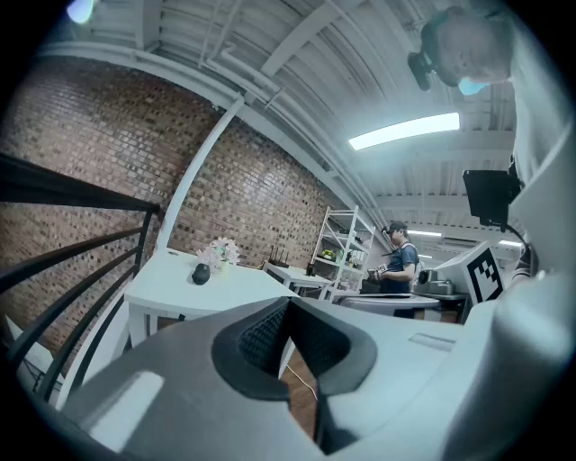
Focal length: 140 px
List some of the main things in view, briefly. Brick wall, white tables, flowers in a dark vase, shelving unit, people, ceiling lights, black railing
Given the spot at pixel (234,173) and the spot at pixel (347,220), return the one closer to the camera. Tell me briefly. The spot at pixel (234,173) is closer to the camera.
Is the spot located at (202,275) more than 0.25 metres from where the picture was taken? Answer yes or no. Yes
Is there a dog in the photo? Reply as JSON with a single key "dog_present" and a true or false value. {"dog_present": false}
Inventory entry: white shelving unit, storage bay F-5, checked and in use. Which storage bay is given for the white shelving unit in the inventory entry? F-5
How far is the spot at pixel (216,152) from the spot located at (202,275), in m? Tell me briefly. 1.41 metres
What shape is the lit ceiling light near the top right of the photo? A long rectangle
